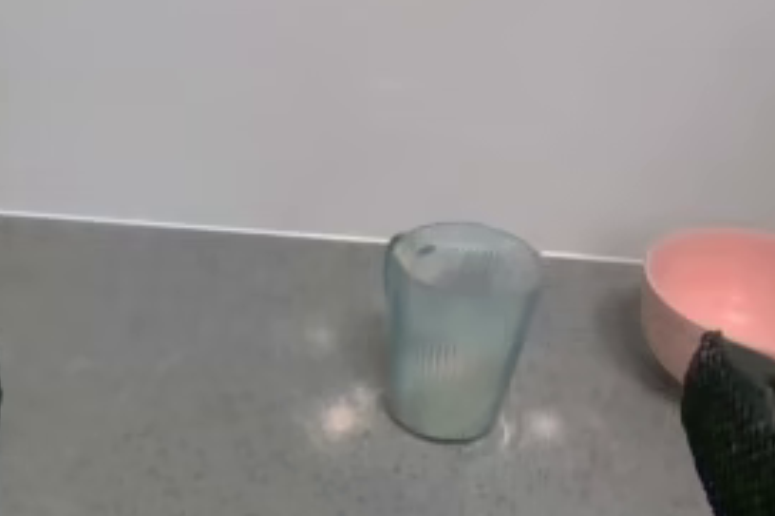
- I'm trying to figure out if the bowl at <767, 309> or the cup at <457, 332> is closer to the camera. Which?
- the cup
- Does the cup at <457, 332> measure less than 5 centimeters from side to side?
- no
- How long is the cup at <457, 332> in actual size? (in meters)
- 0.129 meters
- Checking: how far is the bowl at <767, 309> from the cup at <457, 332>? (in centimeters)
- 24.8 centimeters
